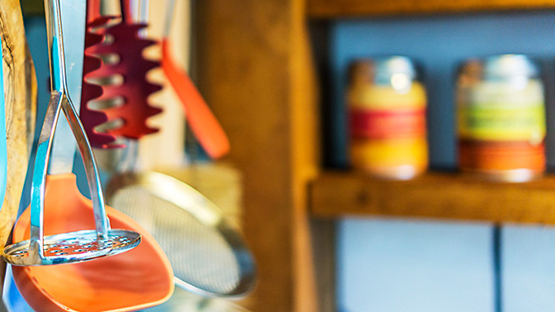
the jar with yellow label near (x=500, y=118) tip-to-tip length ... 14cm
camera-to-metal jar lid near (x=499, y=68) distance ... 100cm
the jar with yellow label near (x=500, y=118) width across ... 10cm
the metal jar lid near (x=499, y=68) length estimate ... 8cm
